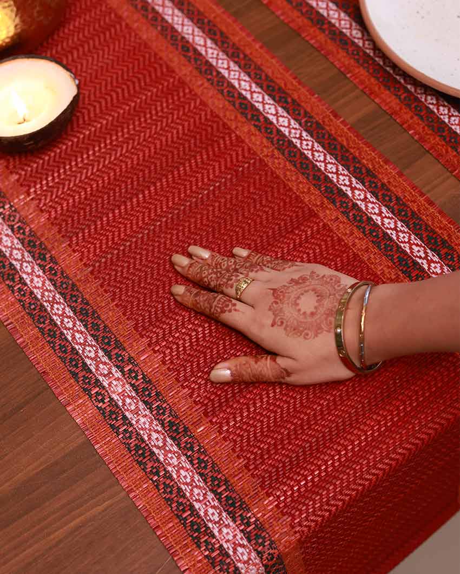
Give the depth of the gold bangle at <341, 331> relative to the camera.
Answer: 73.1 cm
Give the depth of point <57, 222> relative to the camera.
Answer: 82.1 cm
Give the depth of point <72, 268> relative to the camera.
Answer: 80.2 cm
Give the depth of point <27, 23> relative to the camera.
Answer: 84.2 cm
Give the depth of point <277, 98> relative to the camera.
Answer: 88.3 cm
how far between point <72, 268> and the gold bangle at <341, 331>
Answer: 23.6 cm
